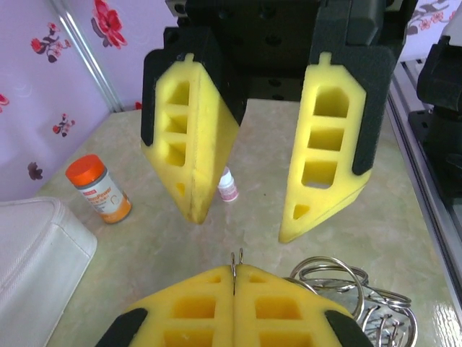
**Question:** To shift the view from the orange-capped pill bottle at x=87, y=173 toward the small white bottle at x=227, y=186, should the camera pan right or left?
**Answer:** Right

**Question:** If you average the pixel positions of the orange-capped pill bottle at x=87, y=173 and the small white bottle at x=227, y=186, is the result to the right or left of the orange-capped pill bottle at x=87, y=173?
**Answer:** Right

